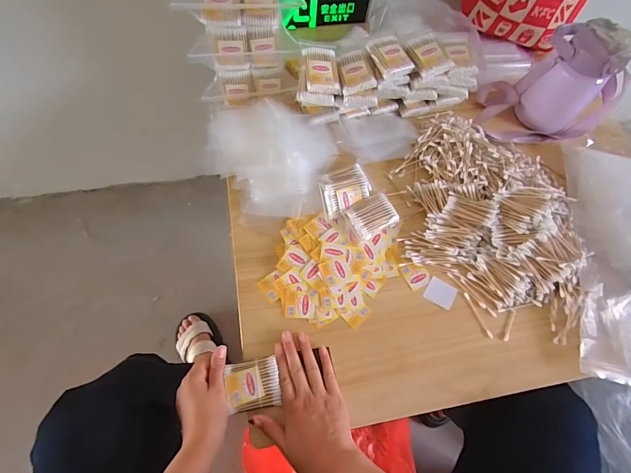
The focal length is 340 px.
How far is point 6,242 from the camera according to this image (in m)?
1.00

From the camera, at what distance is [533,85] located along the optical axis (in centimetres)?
62.8

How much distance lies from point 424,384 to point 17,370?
1.06m

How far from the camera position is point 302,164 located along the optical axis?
1.864 ft

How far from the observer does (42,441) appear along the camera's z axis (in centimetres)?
40.8

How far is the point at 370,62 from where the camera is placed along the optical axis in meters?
0.56

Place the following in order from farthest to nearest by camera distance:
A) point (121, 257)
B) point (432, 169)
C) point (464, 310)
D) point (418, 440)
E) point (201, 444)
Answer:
point (121, 257), point (418, 440), point (432, 169), point (464, 310), point (201, 444)

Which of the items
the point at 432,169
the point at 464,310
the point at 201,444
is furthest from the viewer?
the point at 432,169

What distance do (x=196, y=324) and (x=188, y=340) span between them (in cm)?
4.4

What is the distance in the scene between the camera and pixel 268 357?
0.46 meters

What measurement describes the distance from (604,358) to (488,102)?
48.0 cm

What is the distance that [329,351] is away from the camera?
476 mm

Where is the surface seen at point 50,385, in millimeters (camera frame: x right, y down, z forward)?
(-704, 396, 898)

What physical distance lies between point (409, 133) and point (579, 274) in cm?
35.1

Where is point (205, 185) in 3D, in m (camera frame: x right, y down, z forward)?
(-0.372, -0.172, 1.148)

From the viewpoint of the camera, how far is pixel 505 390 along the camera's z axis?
46.2 cm

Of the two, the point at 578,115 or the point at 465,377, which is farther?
the point at 578,115

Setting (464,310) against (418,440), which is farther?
(418,440)

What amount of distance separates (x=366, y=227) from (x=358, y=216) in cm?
2.2

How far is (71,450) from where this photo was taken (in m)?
0.41

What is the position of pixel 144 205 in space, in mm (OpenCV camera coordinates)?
(-561, -102, 1107)

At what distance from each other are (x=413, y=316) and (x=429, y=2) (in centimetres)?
62.2

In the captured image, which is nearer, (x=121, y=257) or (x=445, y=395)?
(x=445, y=395)
